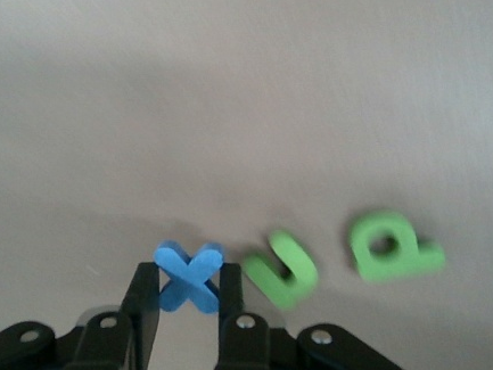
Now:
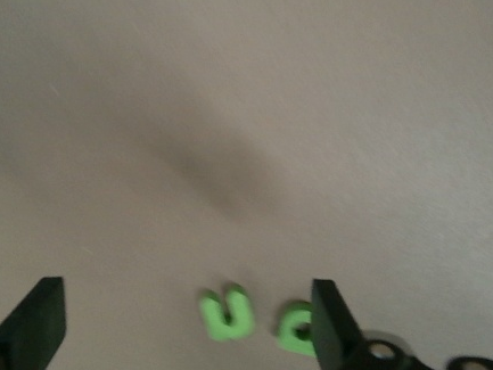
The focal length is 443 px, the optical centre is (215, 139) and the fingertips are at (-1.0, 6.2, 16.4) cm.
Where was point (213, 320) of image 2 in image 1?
[270, 284]
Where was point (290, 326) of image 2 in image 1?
[364, 248]
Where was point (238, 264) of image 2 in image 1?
[266, 203]
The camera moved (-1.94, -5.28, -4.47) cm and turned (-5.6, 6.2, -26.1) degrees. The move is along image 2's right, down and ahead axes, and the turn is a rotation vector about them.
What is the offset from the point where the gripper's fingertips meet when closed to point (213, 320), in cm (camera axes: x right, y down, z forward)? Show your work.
Match in image 1: (270, 284)
Lens distortion: small
Corrected for the turn = (270, 284) rotated by (5.6, -6.2, 26.1) degrees = (165, 237)
Shift in y = 237 − 320 = -83 px
Pixels from centre = 237 − 139 = 98 px
Depth = (focal length × move down − pixels from centre × move ahead) / shift = (443 × (-5.28) − 98 × (-4.47)) / (-83) = (-2339.04 − (-438.06)) / (-83) = -1900.98 / (-83) = 22.9 cm
Right of the camera = (x − centre x) × depth / focal length = (213 − 215) × 22.9 / 443 = -0.1 cm
Down from the camera = (y − centre y) × depth / focal length = (320 − 139) × 22.9 / 443 = 9.4 cm
From the fingertips = (right, down, depth) − fingertips = (-0.1, 9.4, 22.9) − (-1.0, 6.2, 16.4) = (0.9, 3.2, 6.5) cm
Is that point where the fingertips would close? no
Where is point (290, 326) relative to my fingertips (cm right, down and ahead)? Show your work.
Match in image 1: (364, 248)
Lens distortion: small
Corrected for the turn = (364, 248) rotated by (5.6, -6.2, 26.1) degrees = (261, 243)
Shift in y = 243 − 326 = -83 px
Pixels from centre = 243 − 139 = 104 px
Depth = (focal length × move down − pixels from centre × move ahead) / shift = (443 × (-5.28) − 104 × (-4.47)) / (-83) = (-2339.04 − (-464.88)) / (-83) = -1874.16 / (-83) = 22.6 cm
Right of the camera = (x − centre x) × depth / focal length = (290 − 215) × 22.6 / 443 = 3.8 cm
Down from the camera = (y − centre y) × depth / focal length = (326 − 139) × 22.6 / 443 = 9.5 cm
From the fingertips = (right, down, depth) − fingertips = (3.8, 9.5, 22.6) − (-1.0, 6.2, 16.4) = (4.8, 3.3, 6.2) cm
Is that point where the fingertips would close? no
